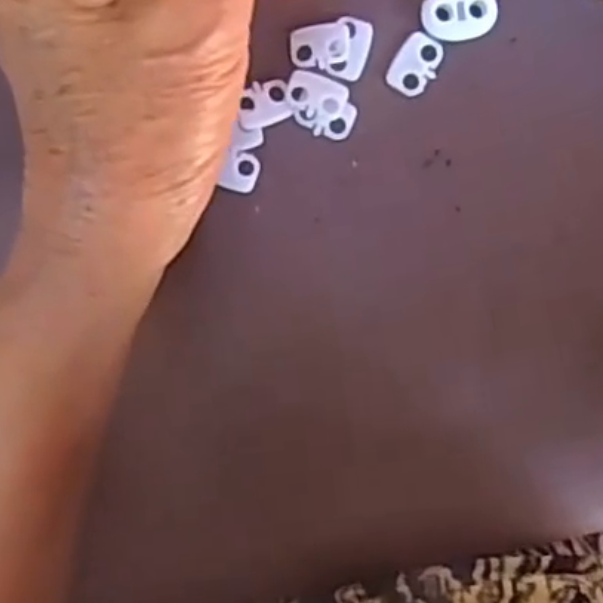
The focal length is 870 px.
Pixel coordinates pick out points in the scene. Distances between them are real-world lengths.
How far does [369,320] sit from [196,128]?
0.343 ft

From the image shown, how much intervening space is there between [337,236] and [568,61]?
0.292 feet

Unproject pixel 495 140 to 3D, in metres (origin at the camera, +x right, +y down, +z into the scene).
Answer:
(0.060, -0.050, 0.276)

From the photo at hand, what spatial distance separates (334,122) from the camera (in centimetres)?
27.1

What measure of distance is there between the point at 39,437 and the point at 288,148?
0.380 feet

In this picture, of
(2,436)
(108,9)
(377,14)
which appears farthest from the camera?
(377,14)

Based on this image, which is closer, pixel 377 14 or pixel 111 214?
pixel 111 214

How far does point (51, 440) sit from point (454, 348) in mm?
131

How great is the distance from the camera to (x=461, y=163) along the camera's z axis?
0.276 metres

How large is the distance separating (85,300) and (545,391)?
153 mm

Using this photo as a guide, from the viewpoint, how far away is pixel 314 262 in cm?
27.9

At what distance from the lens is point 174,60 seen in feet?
0.633

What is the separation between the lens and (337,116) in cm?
27.0

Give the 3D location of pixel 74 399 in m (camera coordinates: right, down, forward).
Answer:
(-0.059, 0.025, 0.224)

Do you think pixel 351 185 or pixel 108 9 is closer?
pixel 108 9

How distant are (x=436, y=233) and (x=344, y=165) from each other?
1.43 inches

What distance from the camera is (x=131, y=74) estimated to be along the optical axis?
7.60 inches

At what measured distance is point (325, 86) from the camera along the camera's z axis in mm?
269

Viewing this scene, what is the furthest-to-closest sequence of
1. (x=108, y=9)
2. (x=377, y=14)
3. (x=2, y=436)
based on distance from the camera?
1. (x=377, y=14)
2. (x=2, y=436)
3. (x=108, y=9)

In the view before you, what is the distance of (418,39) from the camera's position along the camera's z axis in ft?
0.889

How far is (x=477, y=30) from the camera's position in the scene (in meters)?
0.269

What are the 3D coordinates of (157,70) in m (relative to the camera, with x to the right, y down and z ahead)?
(-0.032, -0.052, 0.193)
